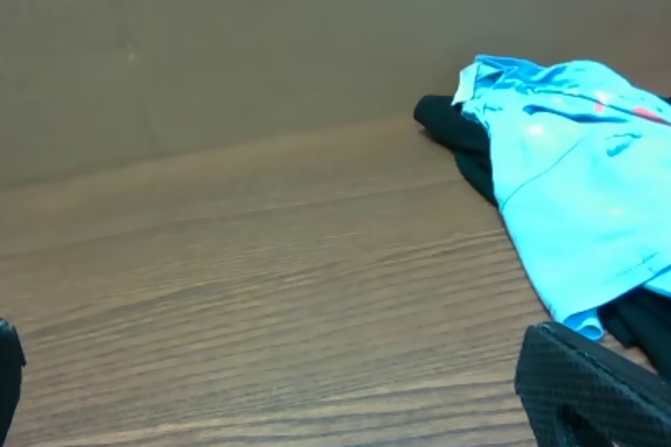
> How far apart sideways are the gripper tips and the light blue garment at (642, 202), and in what direction?
right 9.2 inches
> Given the gripper's current pointing direction, how far ahead of the fingertips is the light blue garment at (642, 202)?
approximately 8.7 inches
